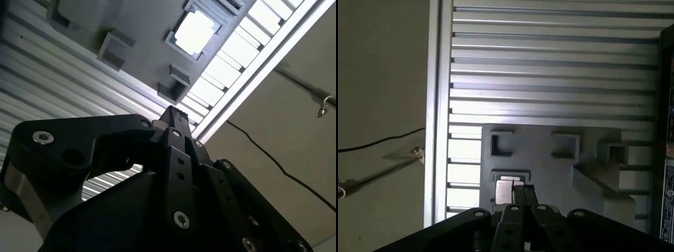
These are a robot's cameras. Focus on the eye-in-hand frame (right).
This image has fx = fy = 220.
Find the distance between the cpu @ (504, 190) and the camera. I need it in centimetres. From where the picture was taken, the cpu @ (504, 190) is about 32.6 centimetres away.
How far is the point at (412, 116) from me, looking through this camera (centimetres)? The range from the camera to the point at (412, 116) is 117.9 centimetres.
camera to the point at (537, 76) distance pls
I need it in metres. Along the camera's viewing axis, the point at (537, 76) is 0.343 metres out.
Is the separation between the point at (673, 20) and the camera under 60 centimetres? yep
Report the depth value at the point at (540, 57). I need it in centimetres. From where the picture was taken, the point at (540, 57) is about 34.2 centimetres away.
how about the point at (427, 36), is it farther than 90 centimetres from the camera yep
